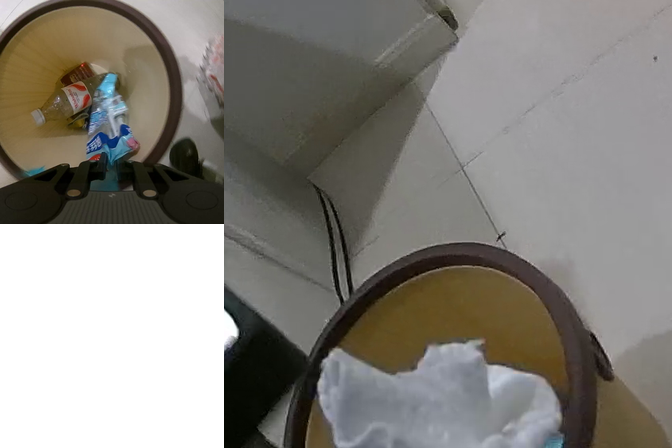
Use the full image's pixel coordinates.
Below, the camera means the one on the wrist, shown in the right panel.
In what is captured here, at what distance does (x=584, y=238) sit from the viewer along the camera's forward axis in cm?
67.2

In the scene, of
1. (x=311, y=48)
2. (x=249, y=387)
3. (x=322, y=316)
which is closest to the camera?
(x=249, y=387)

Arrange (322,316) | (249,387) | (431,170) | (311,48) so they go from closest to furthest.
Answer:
(249,387) → (322,316) → (431,170) → (311,48)

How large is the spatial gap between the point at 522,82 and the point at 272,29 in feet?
1.414

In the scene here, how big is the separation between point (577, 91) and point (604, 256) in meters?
0.273

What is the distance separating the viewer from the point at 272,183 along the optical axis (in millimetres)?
912

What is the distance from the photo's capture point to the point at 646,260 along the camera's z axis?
60.9 cm

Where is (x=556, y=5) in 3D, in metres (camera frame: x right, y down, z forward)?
(0.176, -0.375, 0.944)

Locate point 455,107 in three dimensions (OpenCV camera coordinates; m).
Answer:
(0.011, -0.191, 0.959)

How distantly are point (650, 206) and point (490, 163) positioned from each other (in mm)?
264

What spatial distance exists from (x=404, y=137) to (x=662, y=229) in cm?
51.1

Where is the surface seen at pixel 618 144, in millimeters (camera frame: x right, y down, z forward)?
(208, -102, 712)

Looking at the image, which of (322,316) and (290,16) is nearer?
(322,316)

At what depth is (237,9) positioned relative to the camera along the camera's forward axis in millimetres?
913

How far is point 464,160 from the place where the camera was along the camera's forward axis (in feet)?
2.872

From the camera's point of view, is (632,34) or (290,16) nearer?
(632,34)

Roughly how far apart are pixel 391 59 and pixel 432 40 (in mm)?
82

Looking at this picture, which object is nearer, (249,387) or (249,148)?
(249,387)

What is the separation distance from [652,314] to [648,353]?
42mm

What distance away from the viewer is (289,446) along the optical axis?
0.399m

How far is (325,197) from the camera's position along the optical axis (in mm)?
1036

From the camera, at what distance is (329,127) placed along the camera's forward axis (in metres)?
1.097

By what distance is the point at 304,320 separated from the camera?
2.387ft
